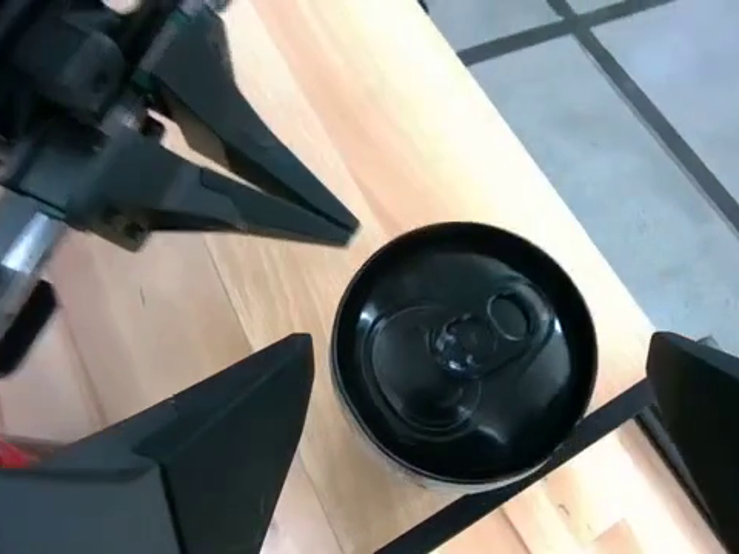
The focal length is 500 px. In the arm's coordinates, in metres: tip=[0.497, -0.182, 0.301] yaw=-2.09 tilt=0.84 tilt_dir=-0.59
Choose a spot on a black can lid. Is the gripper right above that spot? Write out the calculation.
Black can lid: pixel (464, 347)
Where the gripper would land: (475, 392)
Gap right in the picture ≈ -0.003 m
Gap up in the picture ≈ 0.012 m
Picture right, in the arm's axes = (cos(yaw), sin(yaw)) = (cos(-2.09), sin(-2.09)) = (-0.496, -0.868)
Picture up, in the arm's axes = (-sin(yaw), cos(yaw)) = (0.868, -0.496)
Move = gap right × picture right + gap up × picture up = -0.003 × (-0.496, -0.868) + 0.012 × (0.868, -0.496) = (0.012, -0.003) m
Target = tip + move = (0.497, -0.182) + (0.012, -0.003) = (0.509, -0.185) m
Length of the move = √(0.012² + (-0.003)²) = 0.012 m
Lined up (within 0.02 m)? 0.012 < 0.02, so yes
